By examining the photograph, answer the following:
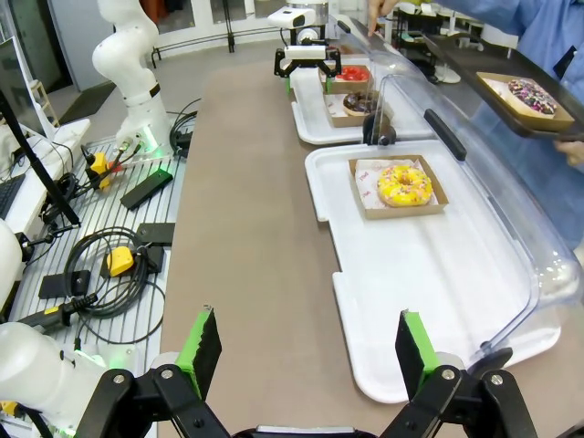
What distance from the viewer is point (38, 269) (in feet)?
2.202

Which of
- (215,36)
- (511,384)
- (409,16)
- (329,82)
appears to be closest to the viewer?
(511,384)

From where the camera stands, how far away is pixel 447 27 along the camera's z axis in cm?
273.2

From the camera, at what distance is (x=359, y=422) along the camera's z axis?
1.057 feet

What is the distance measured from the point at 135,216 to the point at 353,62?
776mm

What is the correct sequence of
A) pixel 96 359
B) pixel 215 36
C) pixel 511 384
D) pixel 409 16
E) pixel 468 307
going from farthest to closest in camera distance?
pixel 215 36
pixel 409 16
pixel 96 359
pixel 468 307
pixel 511 384

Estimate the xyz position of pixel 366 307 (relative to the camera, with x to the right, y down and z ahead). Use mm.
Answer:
(96, 106, 416)

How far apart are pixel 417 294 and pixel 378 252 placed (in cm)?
8.7

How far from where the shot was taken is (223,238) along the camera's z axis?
0.520m

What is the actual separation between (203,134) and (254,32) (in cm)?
390.3

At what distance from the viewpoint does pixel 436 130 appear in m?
0.345

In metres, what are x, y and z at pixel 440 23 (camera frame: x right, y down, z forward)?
(1.500, -2.071, 2.688)

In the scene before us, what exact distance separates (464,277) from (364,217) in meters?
0.183

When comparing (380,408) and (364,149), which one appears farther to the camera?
(364,149)

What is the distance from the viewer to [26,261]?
682mm

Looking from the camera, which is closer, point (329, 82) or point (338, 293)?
point (338, 293)

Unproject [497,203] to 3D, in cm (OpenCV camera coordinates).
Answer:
(19.3, -2.1, 27.1)

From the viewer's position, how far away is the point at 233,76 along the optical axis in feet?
3.200

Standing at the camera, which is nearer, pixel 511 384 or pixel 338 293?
pixel 511 384

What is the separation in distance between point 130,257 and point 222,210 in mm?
256

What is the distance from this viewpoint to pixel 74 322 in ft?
1.861

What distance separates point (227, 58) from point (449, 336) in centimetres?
389.0

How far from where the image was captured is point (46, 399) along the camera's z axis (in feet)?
0.983
